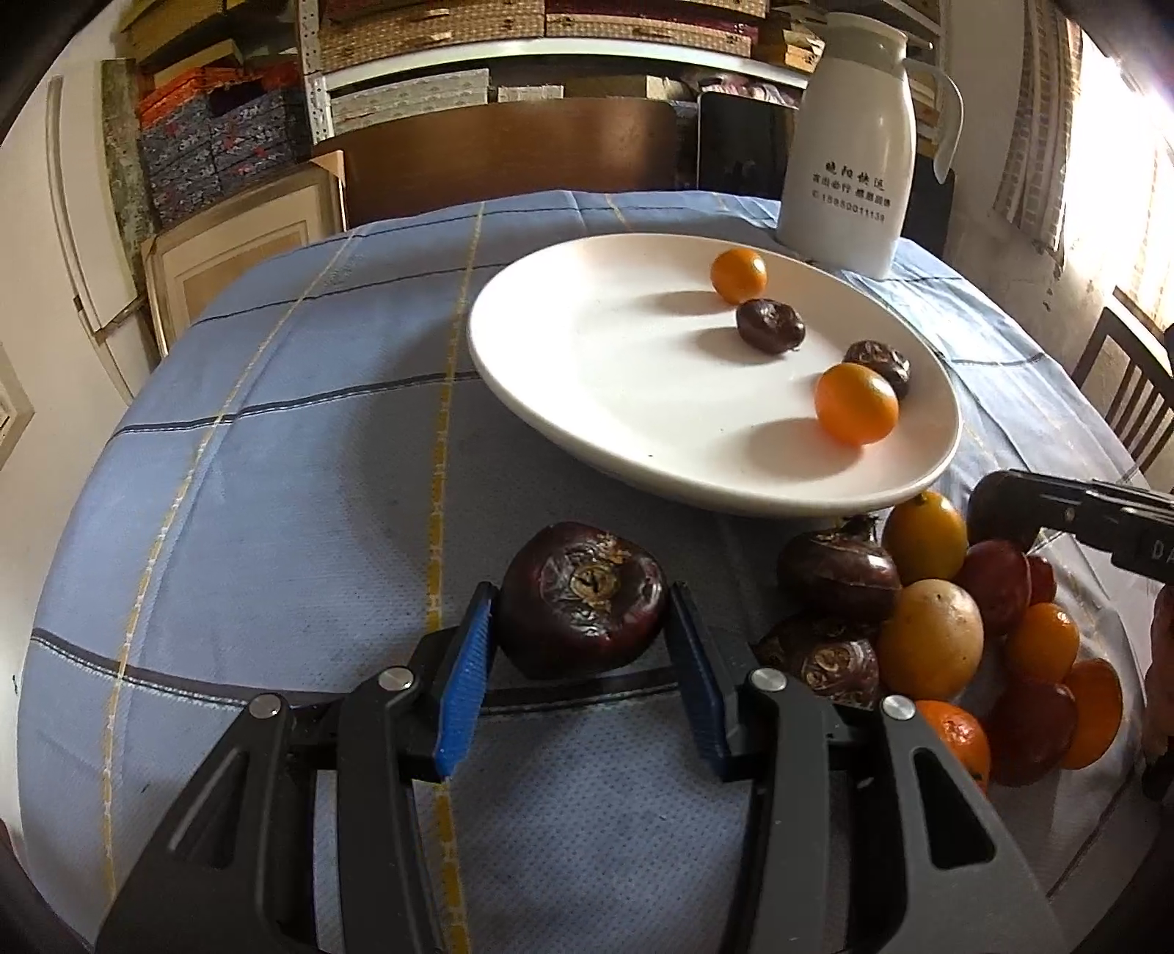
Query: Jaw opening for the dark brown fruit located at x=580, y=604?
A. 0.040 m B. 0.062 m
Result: A
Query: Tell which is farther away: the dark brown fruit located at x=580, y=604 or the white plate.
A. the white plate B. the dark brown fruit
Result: A
